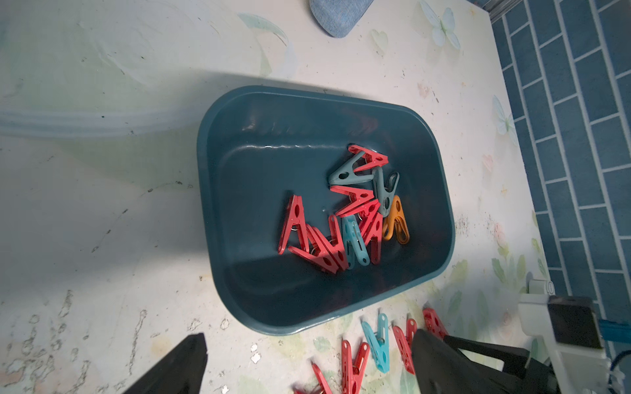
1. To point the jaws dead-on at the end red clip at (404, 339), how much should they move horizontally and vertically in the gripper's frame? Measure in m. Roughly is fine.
Right 0.11 m and down 0.16 m
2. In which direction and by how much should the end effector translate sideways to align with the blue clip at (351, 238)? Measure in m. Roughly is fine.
Right 0.05 m
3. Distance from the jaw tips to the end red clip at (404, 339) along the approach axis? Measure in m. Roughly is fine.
Roughly 0.11 m
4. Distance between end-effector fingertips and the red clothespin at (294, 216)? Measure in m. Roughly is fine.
Roughly 0.13 m
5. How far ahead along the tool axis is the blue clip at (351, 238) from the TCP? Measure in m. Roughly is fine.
Roughly 0.13 m
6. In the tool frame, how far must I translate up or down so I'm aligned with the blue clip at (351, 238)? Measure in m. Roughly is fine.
Down 0.04 m
